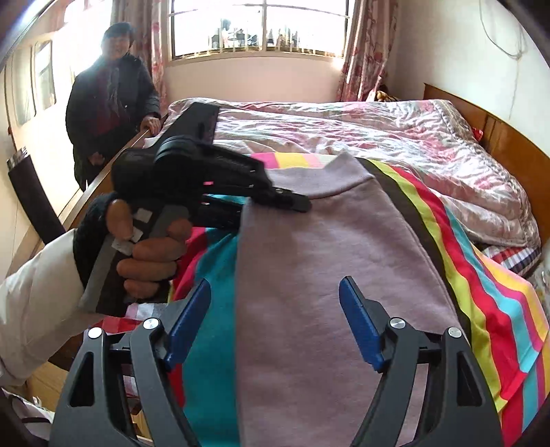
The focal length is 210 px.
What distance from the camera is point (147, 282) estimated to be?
133 millimetres

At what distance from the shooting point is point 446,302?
13.8cm

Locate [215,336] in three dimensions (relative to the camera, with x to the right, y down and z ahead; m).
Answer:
(-0.048, 0.087, 0.148)

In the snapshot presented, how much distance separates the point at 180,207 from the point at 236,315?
92 millimetres

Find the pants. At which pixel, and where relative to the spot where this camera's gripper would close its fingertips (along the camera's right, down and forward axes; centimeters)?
(330, 275), offset (4.2, 0.2, 3.5)

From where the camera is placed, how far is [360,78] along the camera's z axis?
1.412m

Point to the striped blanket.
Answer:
[481,261]

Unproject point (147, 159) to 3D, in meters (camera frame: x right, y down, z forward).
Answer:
(-0.089, -0.047, 0.122)

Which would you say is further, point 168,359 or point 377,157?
point 377,157

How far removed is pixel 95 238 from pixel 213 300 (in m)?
0.113

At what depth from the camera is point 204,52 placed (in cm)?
131.3

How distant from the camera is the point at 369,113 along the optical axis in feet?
3.460

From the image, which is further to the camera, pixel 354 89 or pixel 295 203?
pixel 354 89

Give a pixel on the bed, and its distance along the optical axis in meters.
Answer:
(395, 138), 0.940 meters

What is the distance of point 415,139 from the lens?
986mm

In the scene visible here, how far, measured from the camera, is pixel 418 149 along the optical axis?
2.900 feet

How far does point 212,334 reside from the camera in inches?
5.92

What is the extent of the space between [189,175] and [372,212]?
16.5 centimetres

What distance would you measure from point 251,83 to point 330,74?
2.355 feet

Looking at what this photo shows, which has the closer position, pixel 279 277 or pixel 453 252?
pixel 279 277
